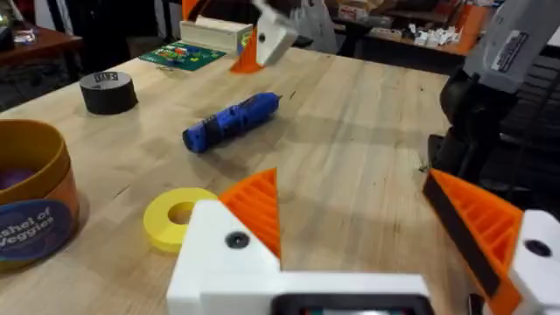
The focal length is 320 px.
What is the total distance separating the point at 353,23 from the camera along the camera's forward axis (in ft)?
5.535

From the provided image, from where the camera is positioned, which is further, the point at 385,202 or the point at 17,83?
the point at 17,83

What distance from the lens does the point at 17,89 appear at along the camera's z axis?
2.616 m

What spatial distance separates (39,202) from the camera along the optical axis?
0.941 feet

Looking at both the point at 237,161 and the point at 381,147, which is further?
the point at 381,147

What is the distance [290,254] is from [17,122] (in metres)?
0.331

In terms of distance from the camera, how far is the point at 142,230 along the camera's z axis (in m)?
0.360

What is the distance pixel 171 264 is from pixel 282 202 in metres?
0.153

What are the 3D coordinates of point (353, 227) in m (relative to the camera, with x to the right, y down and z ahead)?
(0.092, 0.081, 0.388)

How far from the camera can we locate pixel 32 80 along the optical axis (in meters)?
2.781

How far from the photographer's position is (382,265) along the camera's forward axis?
346 mm

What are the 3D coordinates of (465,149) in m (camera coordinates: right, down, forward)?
(0.247, -0.015, 0.421)

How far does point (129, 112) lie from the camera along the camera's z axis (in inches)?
22.79

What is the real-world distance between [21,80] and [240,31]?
2857mm

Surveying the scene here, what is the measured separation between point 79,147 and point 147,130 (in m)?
0.101

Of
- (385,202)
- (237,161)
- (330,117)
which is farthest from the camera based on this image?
(330,117)

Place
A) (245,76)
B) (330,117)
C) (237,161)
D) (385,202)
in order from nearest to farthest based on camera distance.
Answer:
(385,202) → (237,161) → (330,117) → (245,76)

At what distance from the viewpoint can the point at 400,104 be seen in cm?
68.8

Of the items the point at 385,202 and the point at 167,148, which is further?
the point at 167,148

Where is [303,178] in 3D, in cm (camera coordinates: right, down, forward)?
(3.7, 2.6, 45.6)

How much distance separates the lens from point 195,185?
429 millimetres

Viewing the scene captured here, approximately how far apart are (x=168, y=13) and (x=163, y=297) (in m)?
2.907

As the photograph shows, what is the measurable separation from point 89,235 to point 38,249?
0.048 m
